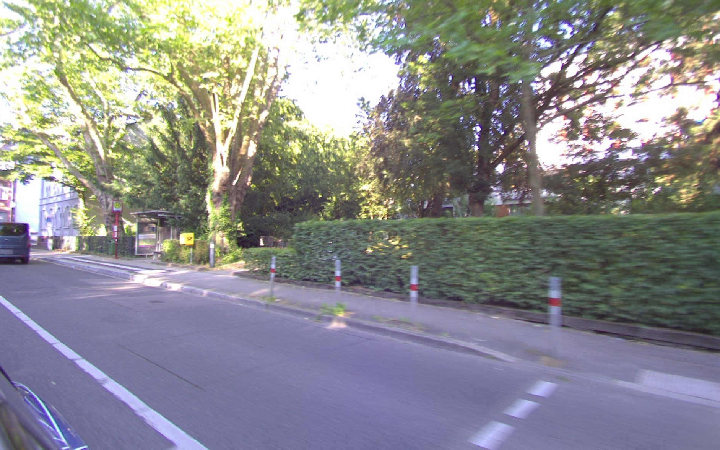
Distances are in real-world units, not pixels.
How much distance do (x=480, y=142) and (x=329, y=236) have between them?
25.7 feet

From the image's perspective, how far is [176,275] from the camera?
1314 cm

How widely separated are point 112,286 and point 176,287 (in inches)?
78.5

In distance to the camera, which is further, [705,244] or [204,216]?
[204,216]

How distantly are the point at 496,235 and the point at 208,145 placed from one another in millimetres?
13749

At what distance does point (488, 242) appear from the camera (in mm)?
7124

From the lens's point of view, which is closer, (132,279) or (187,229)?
(132,279)

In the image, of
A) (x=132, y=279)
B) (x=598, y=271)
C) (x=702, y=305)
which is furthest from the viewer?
(x=132, y=279)

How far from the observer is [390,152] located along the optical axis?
17.0 meters

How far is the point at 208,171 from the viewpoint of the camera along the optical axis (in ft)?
61.9

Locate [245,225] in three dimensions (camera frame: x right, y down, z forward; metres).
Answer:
(-5.71, 0.00, 18.90)

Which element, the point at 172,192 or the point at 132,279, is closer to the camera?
the point at 132,279

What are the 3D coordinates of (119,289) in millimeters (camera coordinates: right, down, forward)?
(-6656, 1749, 10412)

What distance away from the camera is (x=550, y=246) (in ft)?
21.2

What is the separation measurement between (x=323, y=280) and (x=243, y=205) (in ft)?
35.4

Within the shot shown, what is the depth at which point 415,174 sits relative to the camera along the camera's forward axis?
19.8 m

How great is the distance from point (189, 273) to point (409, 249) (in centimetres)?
933

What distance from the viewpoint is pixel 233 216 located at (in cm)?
1677

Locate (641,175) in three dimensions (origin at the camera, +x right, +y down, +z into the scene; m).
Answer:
(10.53, -1.80, 14.50)

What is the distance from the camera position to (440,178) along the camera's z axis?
16962 millimetres

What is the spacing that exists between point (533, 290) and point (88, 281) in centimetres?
1303

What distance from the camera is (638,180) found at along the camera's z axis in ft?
48.3

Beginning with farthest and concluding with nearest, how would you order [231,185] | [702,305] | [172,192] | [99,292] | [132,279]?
1. [172,192]
2. [231,185]
3. [132,279]
4. [99,292]
5. [702,305]
